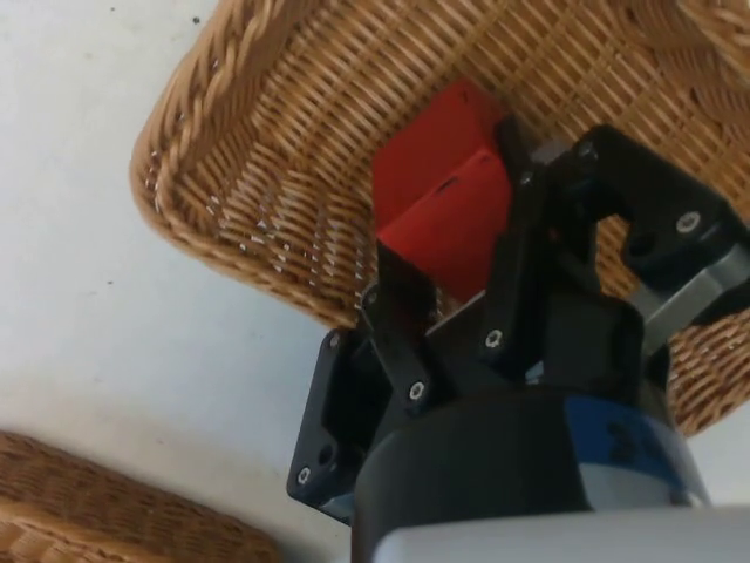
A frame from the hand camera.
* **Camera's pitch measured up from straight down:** 43 degrees
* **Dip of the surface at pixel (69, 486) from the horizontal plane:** 69 degrees
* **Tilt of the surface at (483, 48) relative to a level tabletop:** 6 degrees
